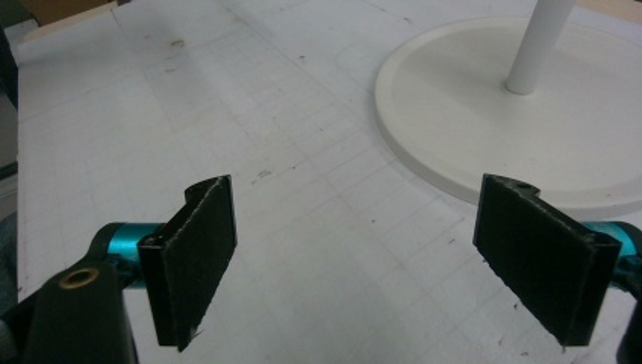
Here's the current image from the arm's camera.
### Tell me the distance between the camera and the spot at pixel (594, 348). Give it in mm. Just the number.
142

### Estimate the extra distance from the camera to the spot at pixel (524, 149) compared with the spot at pixel (411, 296). Give it in mm. Just the number.
35

### Depth estimate for the spot at pixel (480, 90), please. Give it in mm. Just the number.
239

### How much distance separates the camera from the spot at pixel (411, 49), in mm? Just the number.
283

### Tell me how far into the scene the spot at pixel (68, 58) sits, measured from the camera. Give it in mm. Just the number.
378

### How far is the spot at pixel (129, 25) from me, looking through this camera, in mm? Just the number.
415

### What's the spatial distance between the spot at pixel (129, 25) and the spot at pixel (524, 149), in mm? Just the number.
462

